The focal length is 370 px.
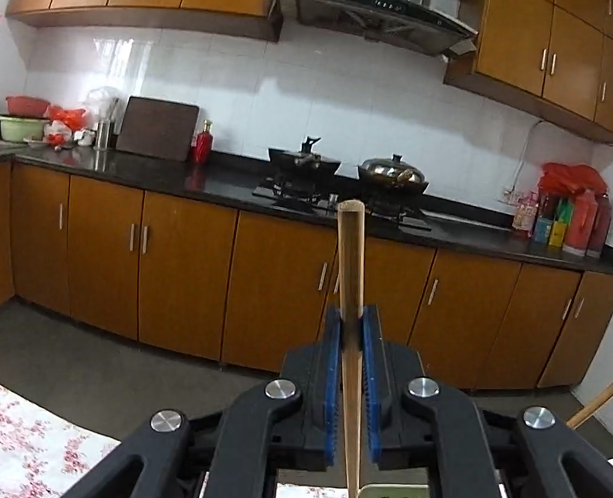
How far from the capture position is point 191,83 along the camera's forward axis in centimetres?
172.4

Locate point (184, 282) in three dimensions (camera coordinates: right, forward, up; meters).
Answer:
(-0.480, 1.407, -0.135)

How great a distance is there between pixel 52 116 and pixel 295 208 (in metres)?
1.511

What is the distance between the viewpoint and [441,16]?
3.941ft

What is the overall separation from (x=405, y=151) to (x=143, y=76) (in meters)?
1.471

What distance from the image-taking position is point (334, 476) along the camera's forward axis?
108.9 cm

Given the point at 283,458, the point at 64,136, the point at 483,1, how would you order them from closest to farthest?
the point at 283,458
the point at 483,1
the point at 64,136

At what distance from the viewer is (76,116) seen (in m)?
1.666

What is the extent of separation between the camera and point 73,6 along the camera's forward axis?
125.4 centimetres

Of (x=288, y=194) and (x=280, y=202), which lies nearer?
(x=280, y=202)

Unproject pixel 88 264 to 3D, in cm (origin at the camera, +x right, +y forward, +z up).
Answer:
(-93.5, 139.1, -8.2)

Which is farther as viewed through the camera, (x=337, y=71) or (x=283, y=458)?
(x=337, y=71)

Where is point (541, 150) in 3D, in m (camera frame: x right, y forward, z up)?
(1.354, 1.783, 0.564)

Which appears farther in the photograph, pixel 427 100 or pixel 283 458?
pixel 427 100

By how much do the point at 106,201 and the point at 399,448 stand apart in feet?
4.936

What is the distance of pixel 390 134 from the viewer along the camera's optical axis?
70.31 inches

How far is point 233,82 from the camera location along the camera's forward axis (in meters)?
1.722

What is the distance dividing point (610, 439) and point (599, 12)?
7.483 ft

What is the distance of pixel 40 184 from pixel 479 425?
1.744 meters

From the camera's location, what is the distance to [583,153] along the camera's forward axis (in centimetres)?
177.5

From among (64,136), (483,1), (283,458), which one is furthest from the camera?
(64,136)

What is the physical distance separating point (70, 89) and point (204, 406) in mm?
1862

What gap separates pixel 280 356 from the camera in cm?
150.9
